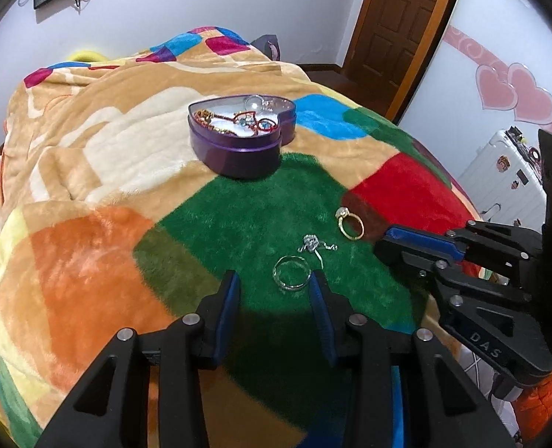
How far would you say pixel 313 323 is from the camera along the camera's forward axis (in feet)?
0.37

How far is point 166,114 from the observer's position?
0.22m

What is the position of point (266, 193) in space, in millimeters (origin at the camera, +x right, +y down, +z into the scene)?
(-7, -22, 164)

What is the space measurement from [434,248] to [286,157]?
0.13 meters

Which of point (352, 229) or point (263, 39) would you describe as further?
point (263, 39)

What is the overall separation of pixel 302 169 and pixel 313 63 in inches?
81.66

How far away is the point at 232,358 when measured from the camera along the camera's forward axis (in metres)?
0.09

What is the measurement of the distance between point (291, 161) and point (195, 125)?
8.3 cm

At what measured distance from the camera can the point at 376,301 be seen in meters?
0.12

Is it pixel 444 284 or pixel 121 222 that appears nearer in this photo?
pixel 444 284

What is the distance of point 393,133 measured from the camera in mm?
257

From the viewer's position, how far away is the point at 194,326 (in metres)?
0.07

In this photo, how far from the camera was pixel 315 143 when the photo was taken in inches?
8.13

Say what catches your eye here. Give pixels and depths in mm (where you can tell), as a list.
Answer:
- purple heart-shaped tin [242,144]: 147 mm
- white suitcase [512,173]
- stone [351,224]: 157 mm
- wooden door [393,37]
- patchwork blanket [90,240]: 118 mm
- silver band ring [290,272]

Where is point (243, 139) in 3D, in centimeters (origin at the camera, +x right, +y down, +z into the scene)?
(-2.1, -5.7, 14.4)

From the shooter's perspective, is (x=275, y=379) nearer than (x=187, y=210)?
Yes

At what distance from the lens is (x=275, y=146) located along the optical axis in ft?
0.52

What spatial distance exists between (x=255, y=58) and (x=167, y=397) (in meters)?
0.69
